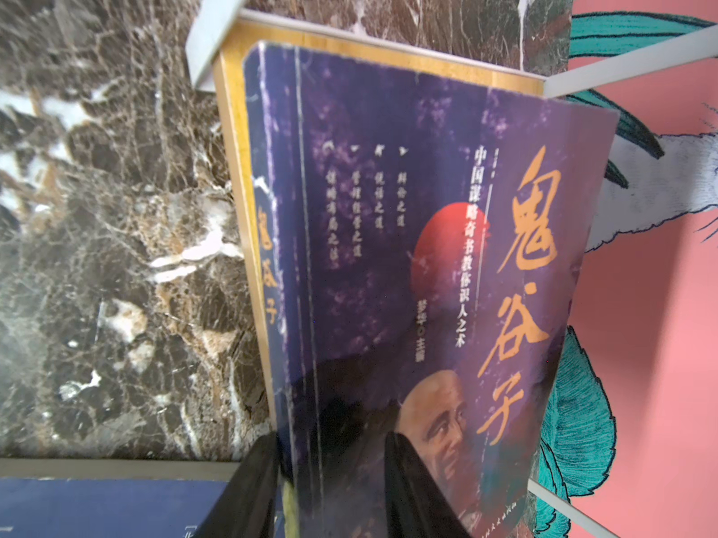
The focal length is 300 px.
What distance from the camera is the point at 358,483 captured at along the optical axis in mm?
99

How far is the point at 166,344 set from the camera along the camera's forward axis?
0.377ft

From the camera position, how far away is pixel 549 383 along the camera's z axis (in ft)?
0.56

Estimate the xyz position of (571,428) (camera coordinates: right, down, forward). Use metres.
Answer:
(0.251, 0.179, 0.382)

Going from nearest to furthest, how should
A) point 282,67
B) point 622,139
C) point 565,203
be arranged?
1. point 282,67
2. point 565,203
3. point 622,139

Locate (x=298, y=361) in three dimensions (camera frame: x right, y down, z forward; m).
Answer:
(-0.016, 0.023, 0.077)

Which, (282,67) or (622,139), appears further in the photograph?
(622,139)

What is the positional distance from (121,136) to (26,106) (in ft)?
0.08

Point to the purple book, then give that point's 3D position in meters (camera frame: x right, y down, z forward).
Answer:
(369, 210), at (0.002, -0.014, 0.082)

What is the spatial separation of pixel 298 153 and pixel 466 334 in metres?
0.09

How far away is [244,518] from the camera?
5.8 cm

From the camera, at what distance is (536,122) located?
0.375 ft

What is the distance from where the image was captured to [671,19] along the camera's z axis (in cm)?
26.2

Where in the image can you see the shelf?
(229,139)

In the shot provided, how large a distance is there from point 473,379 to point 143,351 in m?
0.13

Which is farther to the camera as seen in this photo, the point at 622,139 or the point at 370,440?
the point at 622,139

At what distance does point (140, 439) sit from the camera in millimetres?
113

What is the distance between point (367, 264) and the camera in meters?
0.09

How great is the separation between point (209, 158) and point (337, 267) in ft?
0.26
